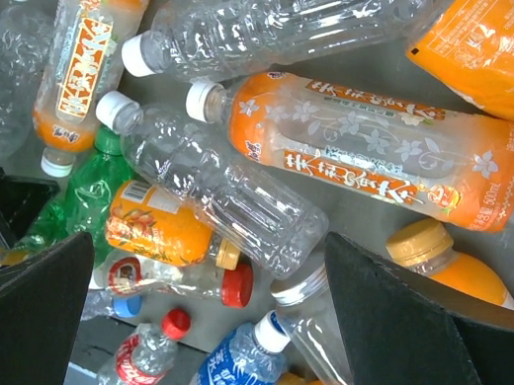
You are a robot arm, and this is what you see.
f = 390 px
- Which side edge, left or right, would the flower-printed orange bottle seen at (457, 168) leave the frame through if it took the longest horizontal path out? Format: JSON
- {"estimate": "left"}
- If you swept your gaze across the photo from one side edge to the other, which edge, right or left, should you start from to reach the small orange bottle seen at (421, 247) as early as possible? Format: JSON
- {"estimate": "right"}
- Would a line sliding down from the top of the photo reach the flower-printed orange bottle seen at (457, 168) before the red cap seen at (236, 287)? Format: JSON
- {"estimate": "yes"}
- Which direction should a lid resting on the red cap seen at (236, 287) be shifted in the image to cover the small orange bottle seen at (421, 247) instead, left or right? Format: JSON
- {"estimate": "right"}
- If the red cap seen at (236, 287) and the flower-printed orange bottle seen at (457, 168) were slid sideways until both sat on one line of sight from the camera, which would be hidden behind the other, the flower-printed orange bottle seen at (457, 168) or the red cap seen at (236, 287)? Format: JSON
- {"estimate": "the red cap"}
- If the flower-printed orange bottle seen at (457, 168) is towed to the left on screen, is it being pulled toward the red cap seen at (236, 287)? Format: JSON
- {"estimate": "yes"}
